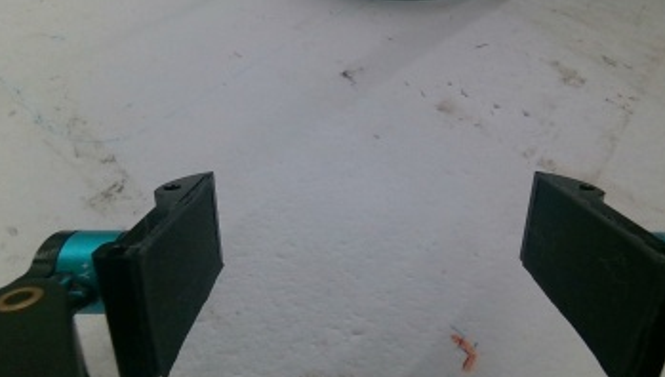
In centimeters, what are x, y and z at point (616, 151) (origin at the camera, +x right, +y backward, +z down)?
(13.0, -18.6, -1.7)

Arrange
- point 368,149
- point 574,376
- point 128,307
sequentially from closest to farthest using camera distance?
point 128,307 → point 574,376 → point 368,149

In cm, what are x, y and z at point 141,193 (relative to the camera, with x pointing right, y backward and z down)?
(-7.5, -16.2, 0.2)

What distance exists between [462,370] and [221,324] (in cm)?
7.7

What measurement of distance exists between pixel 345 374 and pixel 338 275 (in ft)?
0.108

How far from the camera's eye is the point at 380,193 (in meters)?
0.167

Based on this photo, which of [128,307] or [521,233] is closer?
[128,307]

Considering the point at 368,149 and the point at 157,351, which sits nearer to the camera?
the point at 157,351

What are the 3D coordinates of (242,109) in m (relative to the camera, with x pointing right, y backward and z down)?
(-0.042, -0.193, -0.037)

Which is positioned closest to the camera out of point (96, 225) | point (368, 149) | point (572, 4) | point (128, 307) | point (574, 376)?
point (128, 307)

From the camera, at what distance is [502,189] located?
0.171 m

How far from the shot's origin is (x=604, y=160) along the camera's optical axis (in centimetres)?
18.3

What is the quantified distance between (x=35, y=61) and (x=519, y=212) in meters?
0.240

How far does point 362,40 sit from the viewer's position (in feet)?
0.753

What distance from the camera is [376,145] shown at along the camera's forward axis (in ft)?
0.599

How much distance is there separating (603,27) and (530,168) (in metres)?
0.139

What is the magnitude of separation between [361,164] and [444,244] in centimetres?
4.8

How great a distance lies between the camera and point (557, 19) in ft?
0.830

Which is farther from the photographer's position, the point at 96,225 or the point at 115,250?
the point at 96,225

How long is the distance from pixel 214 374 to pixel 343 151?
0.327ft

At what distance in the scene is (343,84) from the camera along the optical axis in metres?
0.206

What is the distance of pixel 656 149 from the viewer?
189 millimetres

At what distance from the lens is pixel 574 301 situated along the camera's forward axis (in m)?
0.085
